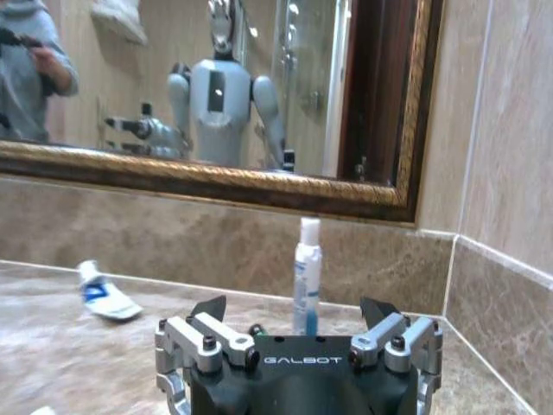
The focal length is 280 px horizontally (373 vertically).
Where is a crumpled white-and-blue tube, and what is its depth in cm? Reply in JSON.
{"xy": [108, 296], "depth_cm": 46.6}
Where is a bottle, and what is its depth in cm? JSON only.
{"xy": [304, 275], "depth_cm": 40.2}
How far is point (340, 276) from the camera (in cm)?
53.6
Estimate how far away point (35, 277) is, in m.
0.505
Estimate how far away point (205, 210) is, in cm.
52.9
